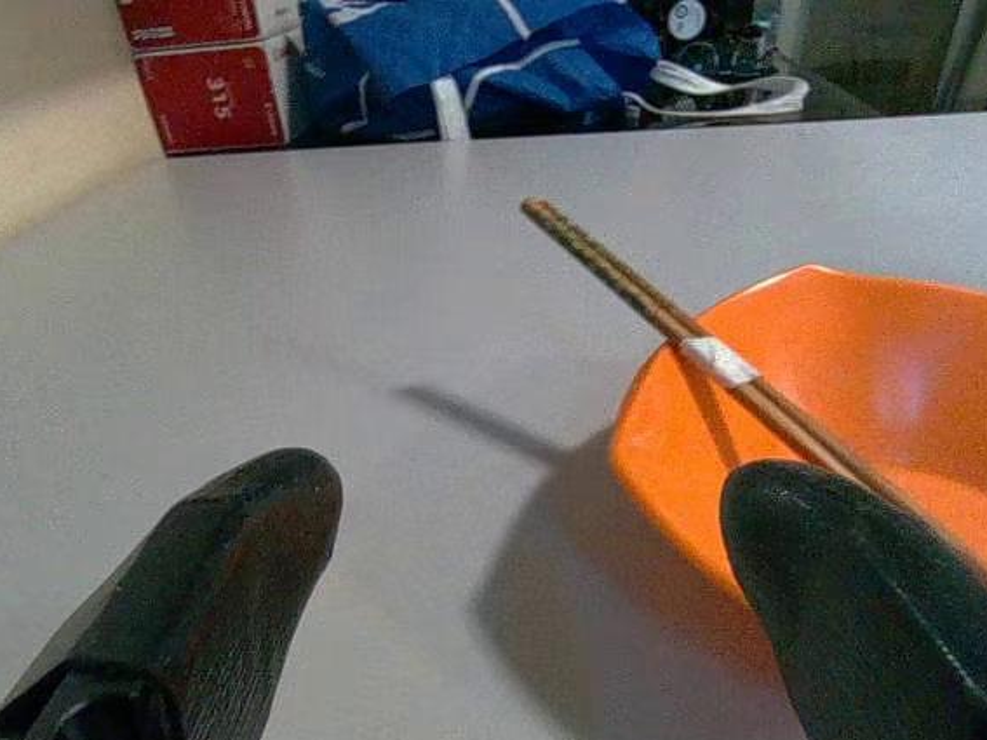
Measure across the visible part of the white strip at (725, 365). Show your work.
Actual span ≈ 2.3 cm
Edge pixels: (690, 338), (747, 382)
Span in pixels = sqrt((747 - 690)^2 + (382 - 338)^2) = 72 px
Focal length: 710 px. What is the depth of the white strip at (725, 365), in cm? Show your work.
Distance from the camera = focal length * actual span / span in pixels = 710 * 2.3 / 72 = 22.7 cm
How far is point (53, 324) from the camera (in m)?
0.44
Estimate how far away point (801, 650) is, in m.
0.08
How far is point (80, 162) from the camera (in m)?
0.70
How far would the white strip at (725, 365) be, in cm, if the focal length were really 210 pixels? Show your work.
Distance from the camera = focal length * actual span / span in pixels = 210 * 2.3 / 72 = 6.7 cm
